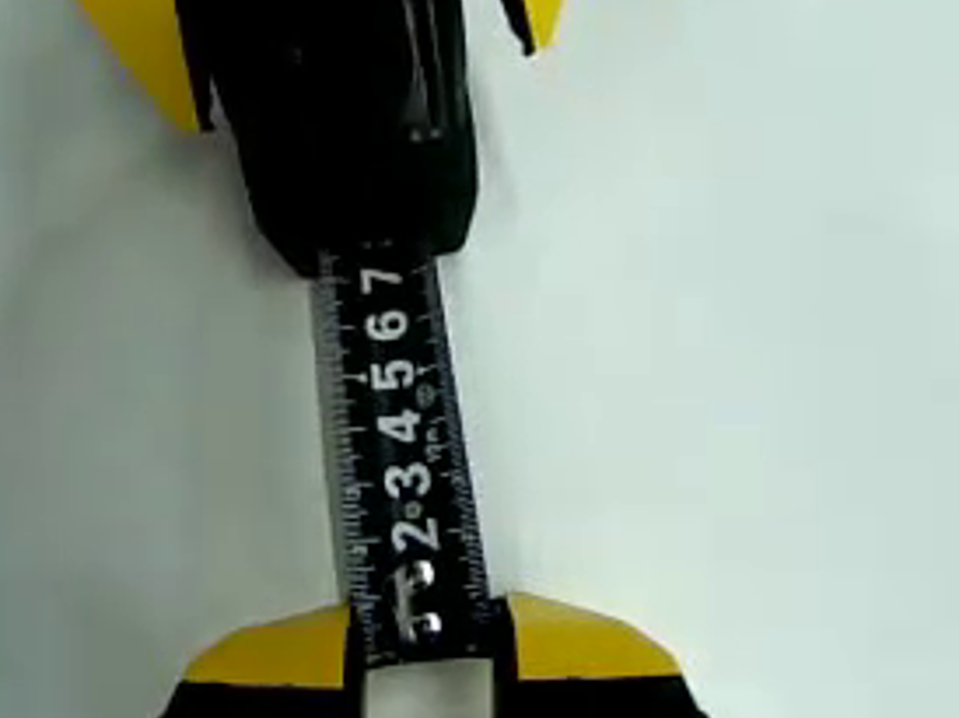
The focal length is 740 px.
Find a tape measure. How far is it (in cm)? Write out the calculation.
Location: (407, 534)
Endpoints: (330, 467), (462, 446)
Size in pixels = √((462 - 330)² + (467 - 446)²) = 134 px
True size ≈ 2.4 cm
Depth = focal length · true size / size in pixels = 740 · 2.4 / 134 = 13.3 cm
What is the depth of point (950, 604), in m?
0.12
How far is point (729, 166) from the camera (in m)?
0.16
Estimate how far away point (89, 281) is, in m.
0.16
